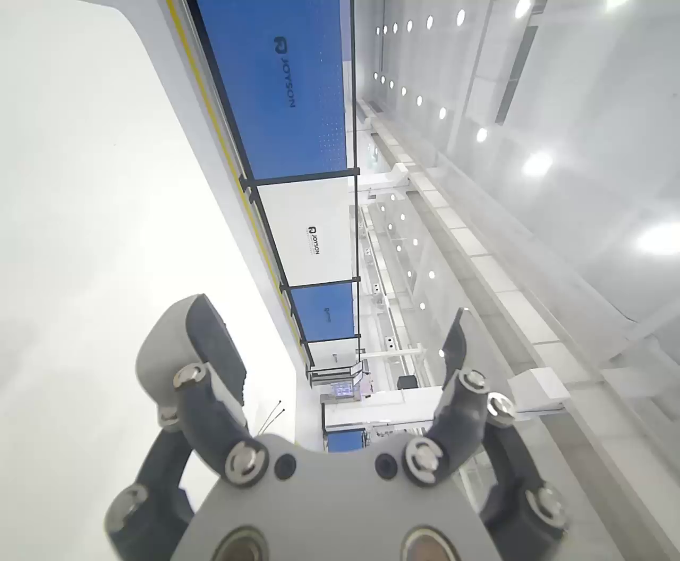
Q1. So how far away from us is the surface at (x=402, y=130) in this picture?
A) 20.4 ft B) 42.0 ft C) 86.1 ft
A1. A) 20.4 ft

Q2. what is distance between the surface at (x=538, y=340) and the surface at (x=550, y=461)
A) 10.6 ft B) 2.4 ft C) 5.1 ft D) 1.2 ft
A2. C) 5.1 ft

Q3. When you look at this picture and think about how far things are from the camera, which would you say is nearer, the surface at (x=538, y=340) or the surface at (x=89, y=174)?
A) the surface at (x=89, y=174) B) the surface at (x=538, y=340)
A3. A) the surface at (x=89, y=174)

Q4. camera to the surface at (x=500, y=307) distance pls
A) 2.9 ft B) 1.4 ft C) 6.0 ft D) 12.7 ft
A4. D) 12.7 ft

Q5. The surface at (x=248, y=359) and the surface at (x=550, y=461): which of them is farther from the lens?
A) the surface at (x=550, y=461) B) the surface at (x=248, y=359)
A5. A) the surface at (x=550, y=461)

Q6. How far from the camera would you say the surface at (x=593, y=502) is?
A) 8.9 ft B) 2.2 ft C) 4.4 ft
A6. A) 8.9 ft

Q7. Give the 3D distance separating the surface at (x=248, y=359) and the surface at (x=593, y=502).
A) 14.9 ft B) 8.3 ft
A7. A) 14.9 ft

